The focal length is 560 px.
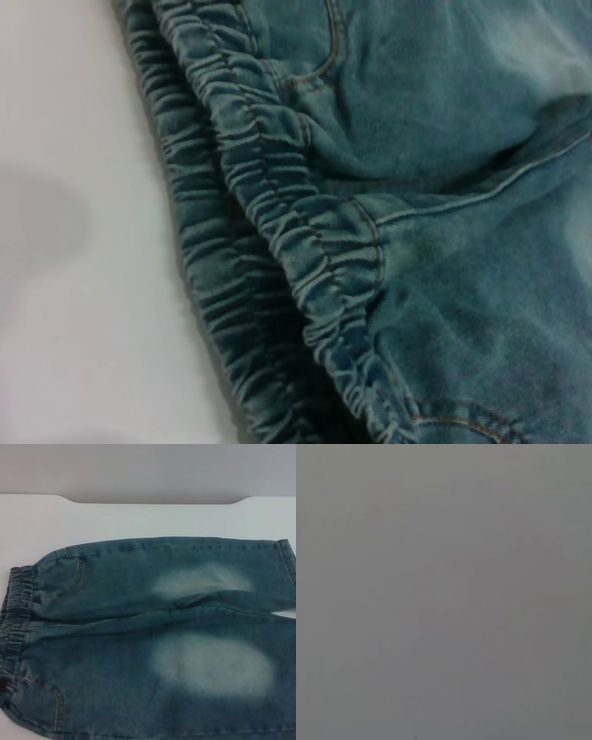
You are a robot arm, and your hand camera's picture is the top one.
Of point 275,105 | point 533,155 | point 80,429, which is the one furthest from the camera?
point 533,155

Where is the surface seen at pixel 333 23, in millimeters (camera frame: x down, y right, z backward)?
(-102, 22, -286)

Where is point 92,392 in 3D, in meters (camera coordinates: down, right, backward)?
(0.050, -0.058, -0.168)

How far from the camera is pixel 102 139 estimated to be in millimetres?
200

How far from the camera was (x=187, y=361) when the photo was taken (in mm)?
187

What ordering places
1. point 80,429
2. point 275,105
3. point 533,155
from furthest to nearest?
1. point 533,155
2. point 275,105
3. point 80,429

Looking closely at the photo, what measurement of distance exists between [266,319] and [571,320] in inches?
7.62

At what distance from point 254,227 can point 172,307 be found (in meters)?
0.040

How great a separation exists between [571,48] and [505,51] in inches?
4.69

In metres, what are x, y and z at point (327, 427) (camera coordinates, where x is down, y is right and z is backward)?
(0.068, 0.013, -0.191)

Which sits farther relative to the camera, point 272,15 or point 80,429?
point 272,15

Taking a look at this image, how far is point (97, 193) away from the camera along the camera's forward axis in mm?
191

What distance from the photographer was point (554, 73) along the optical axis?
40.9cm

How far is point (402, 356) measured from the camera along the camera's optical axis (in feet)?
0.749

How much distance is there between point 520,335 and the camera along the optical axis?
272 mm

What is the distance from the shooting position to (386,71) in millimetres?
289

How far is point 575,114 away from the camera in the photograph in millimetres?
355

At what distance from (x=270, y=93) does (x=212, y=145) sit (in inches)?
1.36

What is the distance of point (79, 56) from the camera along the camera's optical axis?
0.679 ft

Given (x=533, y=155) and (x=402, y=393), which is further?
(x=533, y=155)

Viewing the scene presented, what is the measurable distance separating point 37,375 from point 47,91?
95 mm

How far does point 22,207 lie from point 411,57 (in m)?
0.213
